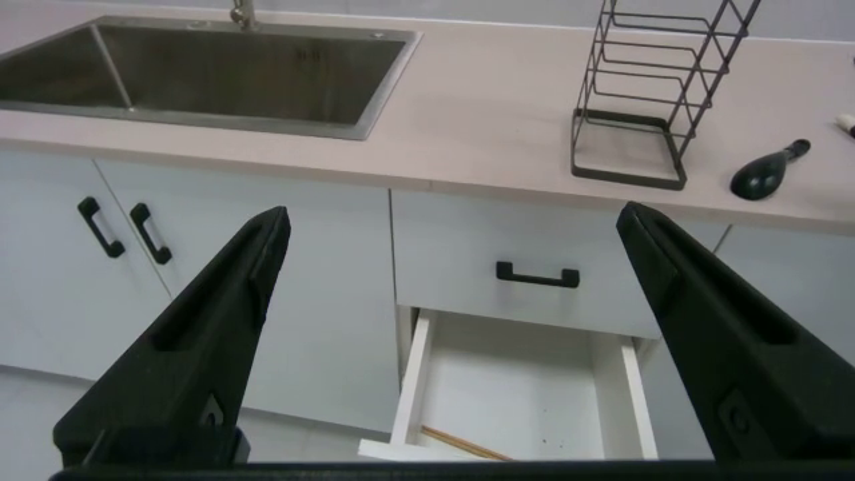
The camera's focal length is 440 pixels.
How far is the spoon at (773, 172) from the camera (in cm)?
45.3
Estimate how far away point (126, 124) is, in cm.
55.8
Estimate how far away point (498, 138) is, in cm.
53.8
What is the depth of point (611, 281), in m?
0.547
